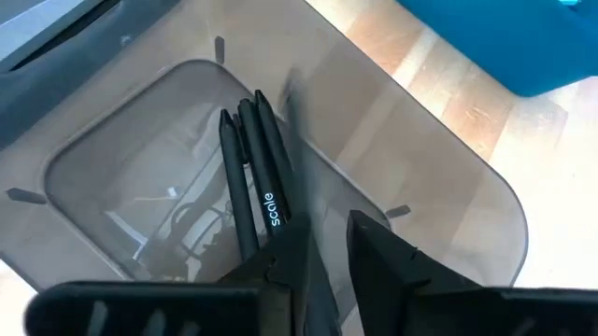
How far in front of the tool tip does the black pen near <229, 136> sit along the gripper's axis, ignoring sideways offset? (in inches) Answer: approximately 2.8 inches
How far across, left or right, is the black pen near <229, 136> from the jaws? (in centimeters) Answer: left 5.2 centimeters
